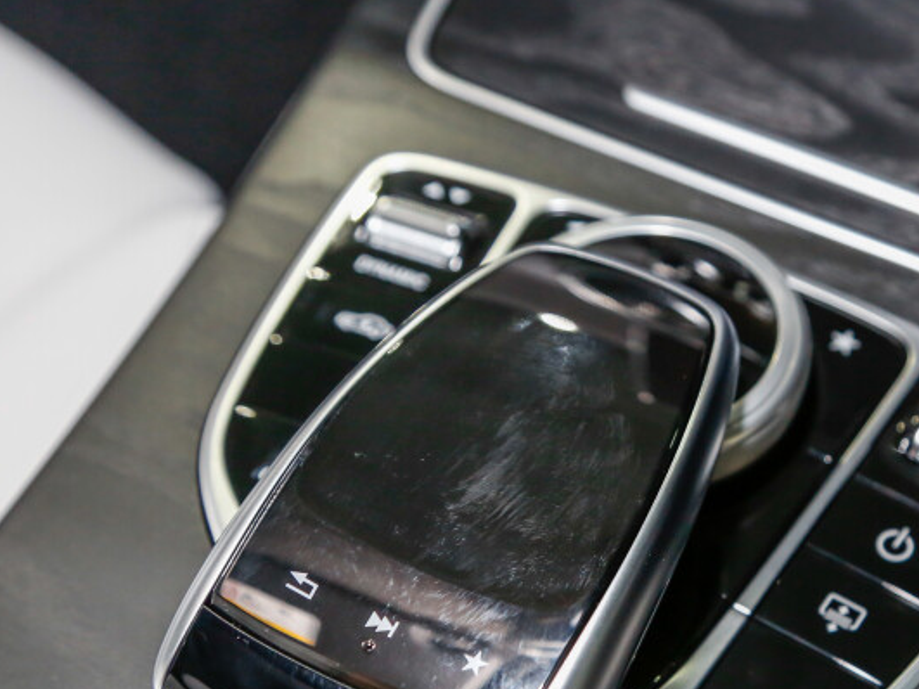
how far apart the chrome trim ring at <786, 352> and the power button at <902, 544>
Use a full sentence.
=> The chrome trim ring at <786, 352> and the power button at <902, 544> are 1.6 in apart.
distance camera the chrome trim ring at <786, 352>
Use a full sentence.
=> The distance from the camera to the chrome trim ring at <786, 352> is 16.1 in.
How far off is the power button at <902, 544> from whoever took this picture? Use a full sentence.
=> The range from the camera to the power button at <902, 544> is 16.0 in.
